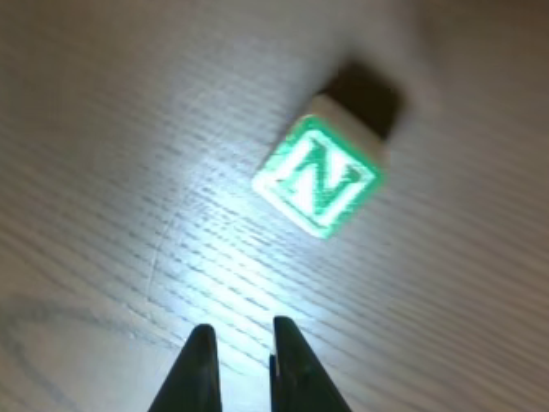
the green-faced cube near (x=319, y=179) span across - 2.9 cm
